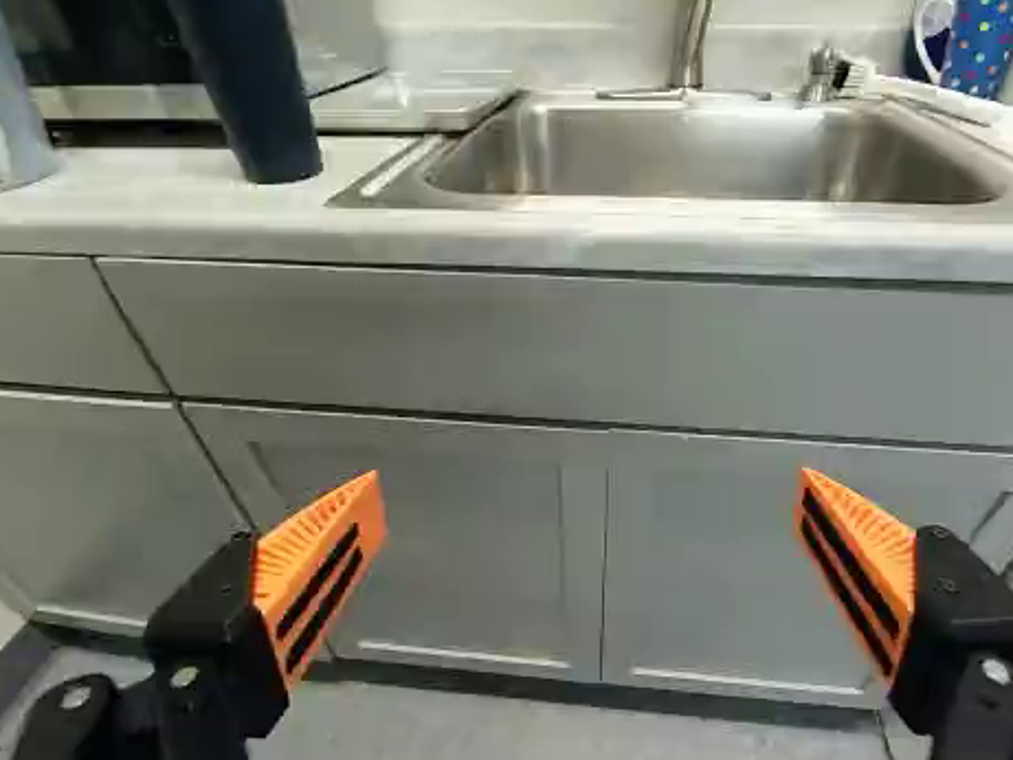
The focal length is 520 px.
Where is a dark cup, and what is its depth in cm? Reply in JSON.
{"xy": [247, 66], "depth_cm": 39.4}
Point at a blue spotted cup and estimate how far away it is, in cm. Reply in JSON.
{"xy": [987, 34], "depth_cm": 59.5}
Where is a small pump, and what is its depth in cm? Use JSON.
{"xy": [822, 71], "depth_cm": 69.6}
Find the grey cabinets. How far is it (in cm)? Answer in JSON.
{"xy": [466, 523], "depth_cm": 56.5}
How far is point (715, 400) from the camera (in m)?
0.442
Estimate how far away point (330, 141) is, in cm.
56.0
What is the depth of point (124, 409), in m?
0.514
